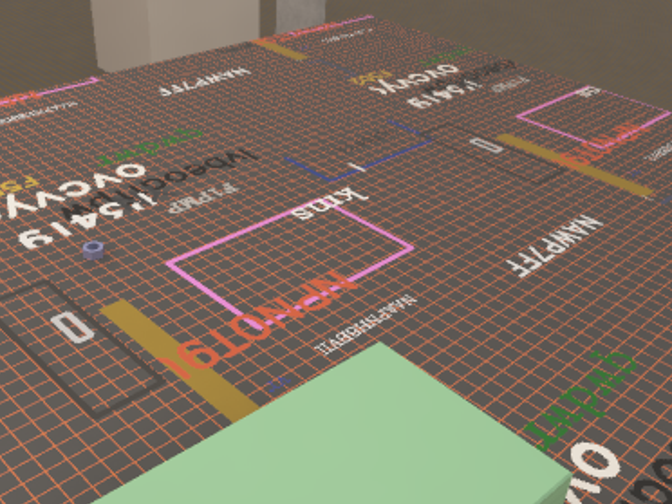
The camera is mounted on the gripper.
Could you check if point (145, 179) is closer to the camera than 100 centimetres? Return a boolean.
Answer:
true
Could you check if point (22, 476) is closer to the camera than 60 centimetres? Return a boolean.
Answer:
true
Could you check if point (111, 450) is closer to the camera than 20 centimetres? Return a boolean.
Answer:
false
Could you check if the nut at pixel (93, 250) is closer to the camera than 90 centimetres? Return a boolean.
Answer:
true
